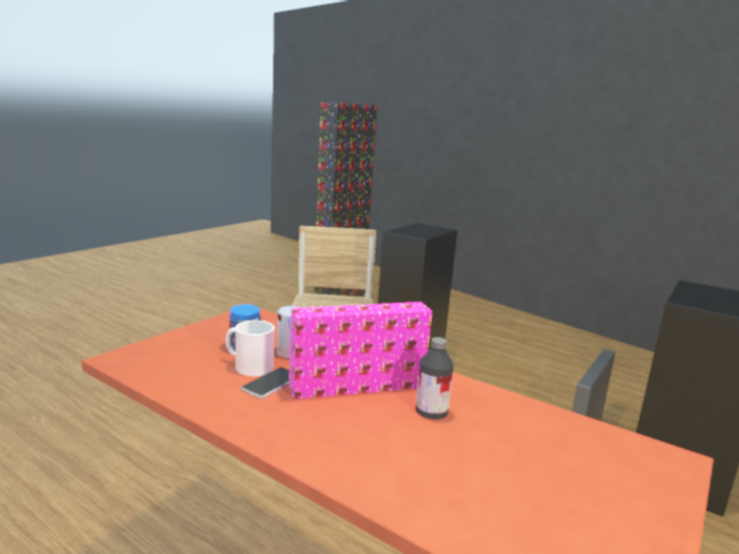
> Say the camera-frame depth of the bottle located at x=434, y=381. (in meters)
1.13
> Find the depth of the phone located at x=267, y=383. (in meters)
1.23
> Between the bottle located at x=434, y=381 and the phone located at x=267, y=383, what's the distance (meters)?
0.38
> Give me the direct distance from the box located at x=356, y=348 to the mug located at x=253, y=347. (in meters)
0.25
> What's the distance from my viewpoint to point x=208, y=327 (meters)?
1.54
